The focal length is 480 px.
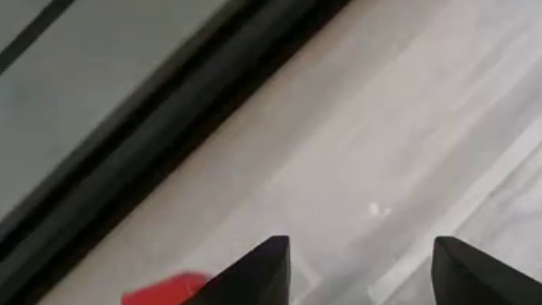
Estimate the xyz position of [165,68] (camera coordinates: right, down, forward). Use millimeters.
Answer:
(-35, -28, 165)

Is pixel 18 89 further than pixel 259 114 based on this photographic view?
Yes

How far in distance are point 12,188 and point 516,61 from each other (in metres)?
1.20

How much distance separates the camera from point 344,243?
0.454ft

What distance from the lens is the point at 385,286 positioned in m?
0.13

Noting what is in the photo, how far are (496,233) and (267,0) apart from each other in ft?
0.33

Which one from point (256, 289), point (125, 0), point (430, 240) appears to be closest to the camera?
point (256, 289)

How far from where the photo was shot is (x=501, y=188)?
0.13m

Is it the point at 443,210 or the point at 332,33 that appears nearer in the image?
the point at 443,210

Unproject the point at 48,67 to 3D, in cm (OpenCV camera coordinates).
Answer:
(-54.4, -20.7, 122.5)

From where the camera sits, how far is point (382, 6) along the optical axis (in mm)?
159

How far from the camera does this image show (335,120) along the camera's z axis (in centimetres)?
15.2

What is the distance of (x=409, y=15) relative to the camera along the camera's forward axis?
154 mm

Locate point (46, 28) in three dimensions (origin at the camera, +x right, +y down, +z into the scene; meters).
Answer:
(-0.567, -0.312, 1.273)

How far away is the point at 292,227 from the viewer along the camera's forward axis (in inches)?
5.73

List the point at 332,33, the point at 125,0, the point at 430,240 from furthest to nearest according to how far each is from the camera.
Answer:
1. the point at 125,0
2. the point at 332,33
3. the point at 430,240

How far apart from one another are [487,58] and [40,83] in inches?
49.32

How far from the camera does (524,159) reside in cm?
12.8

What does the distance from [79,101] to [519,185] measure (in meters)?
1.15

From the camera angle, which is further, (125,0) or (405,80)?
(125,0)

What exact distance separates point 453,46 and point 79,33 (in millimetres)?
1231

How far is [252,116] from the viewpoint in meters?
0.16

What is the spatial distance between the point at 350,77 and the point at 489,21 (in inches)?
1.79
